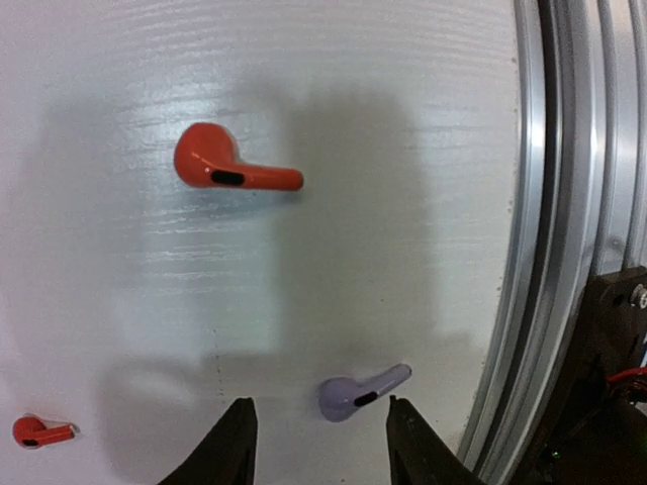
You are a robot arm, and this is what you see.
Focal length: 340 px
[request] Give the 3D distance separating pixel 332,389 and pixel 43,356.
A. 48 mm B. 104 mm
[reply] B. 104 mm
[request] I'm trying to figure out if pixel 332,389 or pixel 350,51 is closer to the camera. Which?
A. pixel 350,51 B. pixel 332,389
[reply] A. pixel 350,51
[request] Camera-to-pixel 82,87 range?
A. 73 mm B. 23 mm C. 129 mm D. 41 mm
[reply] A. 73 mm
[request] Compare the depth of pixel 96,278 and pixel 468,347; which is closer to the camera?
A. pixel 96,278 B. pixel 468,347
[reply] A. pixel 96,278
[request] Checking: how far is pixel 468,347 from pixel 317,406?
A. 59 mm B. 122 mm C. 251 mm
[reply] A. 59 mm
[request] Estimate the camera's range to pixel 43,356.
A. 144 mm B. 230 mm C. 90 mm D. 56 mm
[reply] C. 90 mm
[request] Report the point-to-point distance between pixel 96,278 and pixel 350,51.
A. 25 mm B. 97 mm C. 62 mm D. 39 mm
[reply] B. 97 mm
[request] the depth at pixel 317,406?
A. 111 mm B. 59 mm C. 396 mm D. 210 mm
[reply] A. 111 mm
